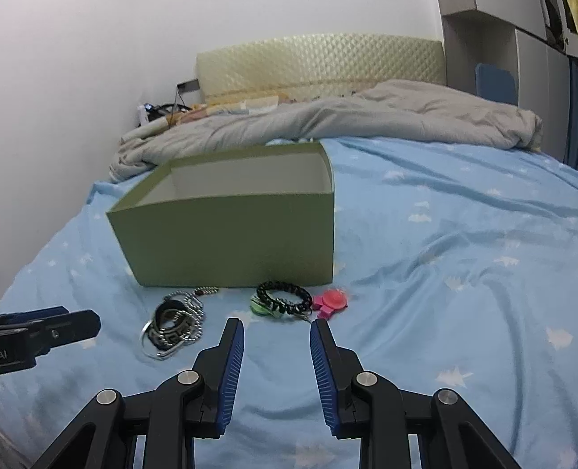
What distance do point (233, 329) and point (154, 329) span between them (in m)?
0.18

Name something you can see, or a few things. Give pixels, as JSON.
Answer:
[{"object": "beaded bracelet", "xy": [284, 302]}]

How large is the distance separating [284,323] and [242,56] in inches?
74.34

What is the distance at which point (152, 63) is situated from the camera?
1.60m

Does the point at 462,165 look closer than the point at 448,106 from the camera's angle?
Yes

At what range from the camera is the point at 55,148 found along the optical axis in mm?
883

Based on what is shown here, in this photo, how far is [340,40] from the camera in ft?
4.88

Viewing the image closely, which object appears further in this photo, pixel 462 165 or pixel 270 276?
pixel 462 165

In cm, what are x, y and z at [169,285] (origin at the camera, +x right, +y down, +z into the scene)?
(-14.4, 6.0, 30.4)

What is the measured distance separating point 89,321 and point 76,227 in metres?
0.56

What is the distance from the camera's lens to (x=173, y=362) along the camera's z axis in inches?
8.45

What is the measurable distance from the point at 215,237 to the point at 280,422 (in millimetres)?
180

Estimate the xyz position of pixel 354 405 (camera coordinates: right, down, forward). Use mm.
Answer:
(20, 50, 68)

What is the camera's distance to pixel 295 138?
808 mm

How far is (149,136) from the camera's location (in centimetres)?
151.4

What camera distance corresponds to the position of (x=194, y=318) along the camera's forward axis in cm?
25.0

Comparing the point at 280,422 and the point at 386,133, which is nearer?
the point at 280,422

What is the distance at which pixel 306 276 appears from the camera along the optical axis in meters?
0.28
